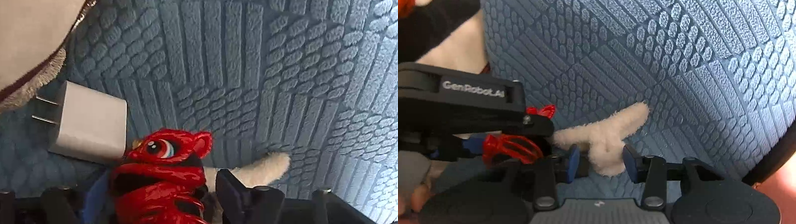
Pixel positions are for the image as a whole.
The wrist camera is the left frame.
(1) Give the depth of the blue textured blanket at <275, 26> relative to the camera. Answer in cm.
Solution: About 13.8cm
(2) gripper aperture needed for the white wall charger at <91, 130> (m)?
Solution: About 0.058m
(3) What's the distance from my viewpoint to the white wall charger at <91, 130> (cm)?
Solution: About 15.9cm
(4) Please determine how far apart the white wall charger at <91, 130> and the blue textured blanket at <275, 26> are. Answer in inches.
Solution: About 4.7in
